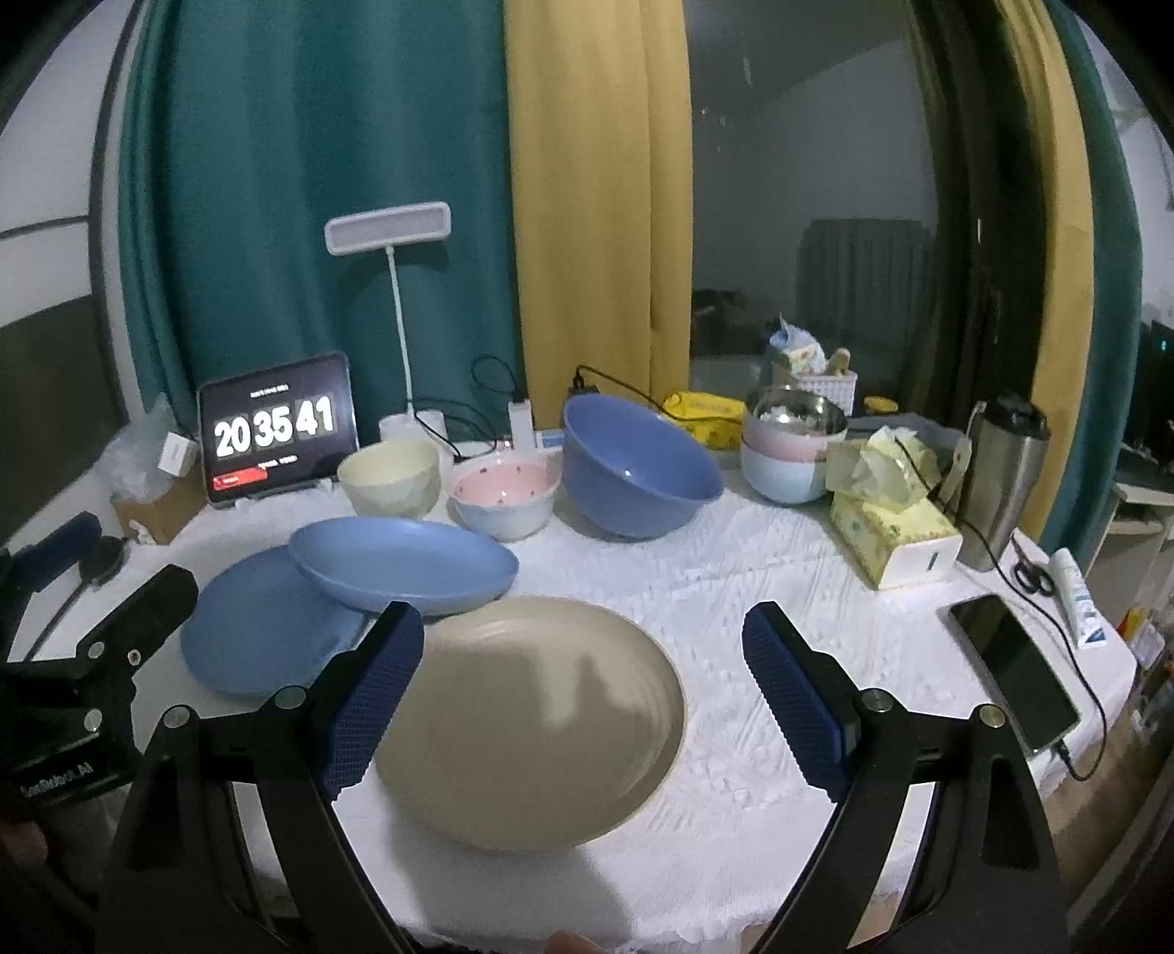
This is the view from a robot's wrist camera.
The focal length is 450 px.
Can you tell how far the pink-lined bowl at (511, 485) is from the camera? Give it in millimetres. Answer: The range from the camera to the pink-lined bowl at (511, 485) is 501 millimetres.
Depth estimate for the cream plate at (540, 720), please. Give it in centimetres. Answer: The cream plate at (540, 720) lies at roughly 25.7 centimetres from the camera.
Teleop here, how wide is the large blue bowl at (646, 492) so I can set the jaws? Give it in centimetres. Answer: Side to side, the width of the large blue bowl at (646, 492) is about 12.8 centimetres.
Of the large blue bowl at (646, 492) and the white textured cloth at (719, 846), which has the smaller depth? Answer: Of the large blue bowl at (646, 492) and the white textured cloth at (719, 846), the lower depth value goes to the white textured cloth.
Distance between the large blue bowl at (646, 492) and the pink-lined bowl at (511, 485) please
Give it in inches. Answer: Measured point to point, the large blue bowl at (646, 492) and the pink-lined bowl at (511, 485) are 7.7 inches apart.
